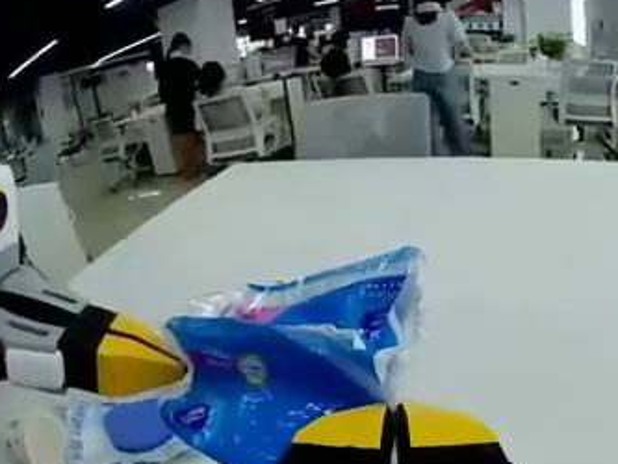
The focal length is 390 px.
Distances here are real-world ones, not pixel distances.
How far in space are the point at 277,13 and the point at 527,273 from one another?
3519mm

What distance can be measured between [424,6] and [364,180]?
2.00 m

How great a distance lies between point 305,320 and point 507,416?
0.855ft

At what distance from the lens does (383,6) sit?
2.90 meters

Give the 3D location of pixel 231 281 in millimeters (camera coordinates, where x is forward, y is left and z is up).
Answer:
(630, 129, -79)

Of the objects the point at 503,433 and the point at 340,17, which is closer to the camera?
the point at 503,433

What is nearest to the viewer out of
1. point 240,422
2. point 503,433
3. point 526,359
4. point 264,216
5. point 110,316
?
point 240,422

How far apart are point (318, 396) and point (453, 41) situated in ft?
8.99

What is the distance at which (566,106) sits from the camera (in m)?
2.39

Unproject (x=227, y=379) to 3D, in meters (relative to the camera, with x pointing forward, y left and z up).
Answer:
(0.172, 0.040, -0.068)

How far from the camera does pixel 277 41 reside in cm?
337.3

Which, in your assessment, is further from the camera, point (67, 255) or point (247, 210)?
point (67, 255)

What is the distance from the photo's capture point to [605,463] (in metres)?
0.22

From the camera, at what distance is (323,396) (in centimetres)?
14.7

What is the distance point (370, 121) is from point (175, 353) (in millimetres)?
1071

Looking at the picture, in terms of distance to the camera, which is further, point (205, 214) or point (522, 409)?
point (205, 214)

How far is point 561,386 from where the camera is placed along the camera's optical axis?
0.31 meters

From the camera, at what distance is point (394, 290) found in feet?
0.50

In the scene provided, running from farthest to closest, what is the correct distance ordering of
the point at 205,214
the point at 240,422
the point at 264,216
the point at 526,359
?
the point at 205,214, the point at 264,216, the point at 526,359, the point at 240,422

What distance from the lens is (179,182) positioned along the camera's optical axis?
12.879ft

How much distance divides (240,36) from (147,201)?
3.43 meters

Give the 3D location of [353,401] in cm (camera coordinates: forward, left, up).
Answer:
(13.5, -1.5, -6.3)

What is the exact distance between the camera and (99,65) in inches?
188.66
